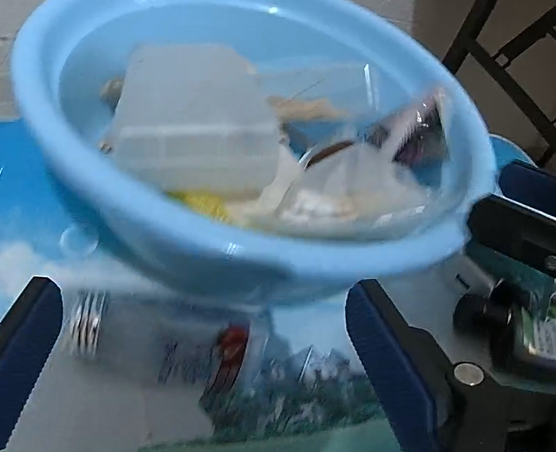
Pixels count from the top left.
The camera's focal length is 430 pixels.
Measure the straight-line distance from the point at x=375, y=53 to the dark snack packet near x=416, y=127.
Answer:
The distance of the point at x=375, y=53 from the dark snack packet near x=416, y=127 is about 11.6 centimetres.
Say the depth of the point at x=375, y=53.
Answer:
The distance between the lens and the point at x=375, y=53 is 28.3 centimetres.
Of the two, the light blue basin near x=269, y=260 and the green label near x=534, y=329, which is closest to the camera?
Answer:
Of the light blue basin near x=269, y=260 and the green label near x=534, y=329, the shallower in depth is the light blue basin.
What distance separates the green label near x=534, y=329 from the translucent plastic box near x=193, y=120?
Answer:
The green label near x=534, y=329 and the translucent plastic box near x=193, y=120 are 24.7 centimetres apart.
